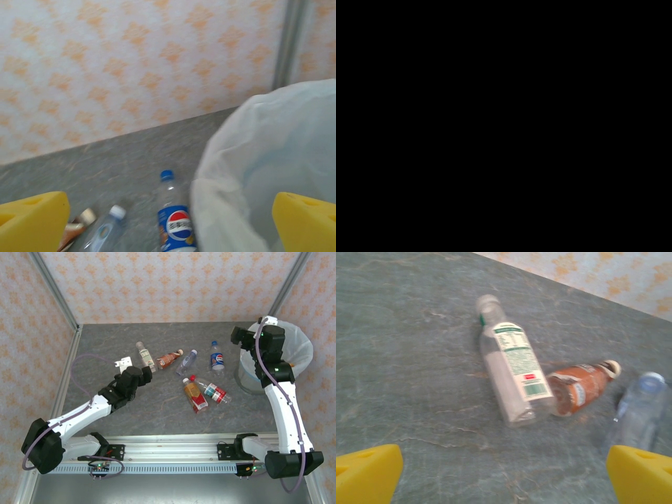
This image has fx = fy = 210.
the white-label bottle at 512,376 ahead of fingertips along the gripper's pointing direction: 144 mm
side offset from the fingertips to the brown bottle at 580,388: right 94 mm
TCP to the brown bottle at 580,388 along tool axis: 157 mm
